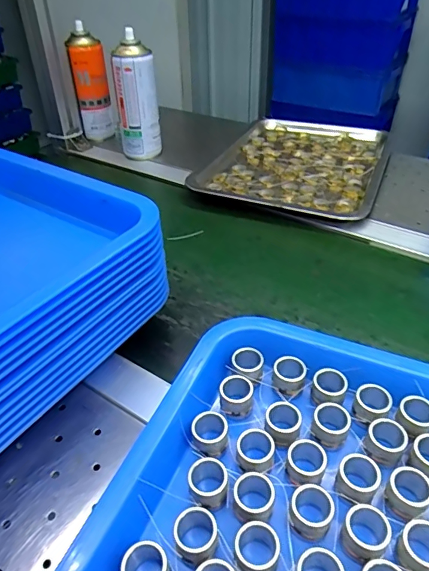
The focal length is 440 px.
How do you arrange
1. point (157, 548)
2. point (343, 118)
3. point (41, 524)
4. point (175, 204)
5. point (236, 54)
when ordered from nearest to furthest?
1. point (157, 548)
2. point (41, 524)
3. point (175, 204)
4. point (343, 118)
5. point (236, 54)

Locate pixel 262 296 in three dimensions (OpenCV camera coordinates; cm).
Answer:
(5.0, 1.1, 45.9)

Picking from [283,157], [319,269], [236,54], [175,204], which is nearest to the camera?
[319,269]

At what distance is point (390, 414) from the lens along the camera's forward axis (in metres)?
0.322

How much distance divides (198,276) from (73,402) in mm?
193

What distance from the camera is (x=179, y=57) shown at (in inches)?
65.45

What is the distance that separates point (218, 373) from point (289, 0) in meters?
1.640

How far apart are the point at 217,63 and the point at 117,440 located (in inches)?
72.22

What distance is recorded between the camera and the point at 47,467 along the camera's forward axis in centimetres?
31.1

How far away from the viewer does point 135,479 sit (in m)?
0.268

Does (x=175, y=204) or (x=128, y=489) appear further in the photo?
(x=175, y=204)

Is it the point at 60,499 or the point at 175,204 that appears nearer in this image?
the point at 60,499

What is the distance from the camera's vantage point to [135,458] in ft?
0.911

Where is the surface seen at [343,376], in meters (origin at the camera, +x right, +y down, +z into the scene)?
(0.097, 0.069, 0.335)

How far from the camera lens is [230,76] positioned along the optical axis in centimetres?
185.3

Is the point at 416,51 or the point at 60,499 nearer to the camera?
the point at 60,499

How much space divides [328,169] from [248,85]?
136.8 cm

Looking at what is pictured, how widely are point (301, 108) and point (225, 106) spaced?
392mm

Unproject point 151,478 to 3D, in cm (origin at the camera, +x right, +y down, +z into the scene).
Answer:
(-4.0, 12.2, 28.0)

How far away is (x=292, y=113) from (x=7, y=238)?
1.370m

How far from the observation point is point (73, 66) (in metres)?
0.705

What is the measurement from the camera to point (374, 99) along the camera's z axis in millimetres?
1587

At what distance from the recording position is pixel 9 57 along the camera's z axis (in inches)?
56.62
